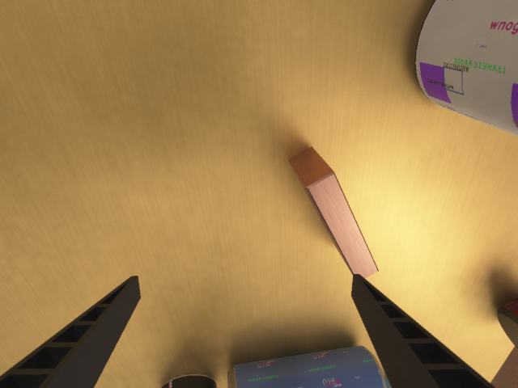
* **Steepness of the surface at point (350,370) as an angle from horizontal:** 80 degrees
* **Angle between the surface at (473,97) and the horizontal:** 90 degrees
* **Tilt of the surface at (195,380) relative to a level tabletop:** 90 degrees
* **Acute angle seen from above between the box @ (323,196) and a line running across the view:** 62 degrees
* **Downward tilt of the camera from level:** 57 degrees
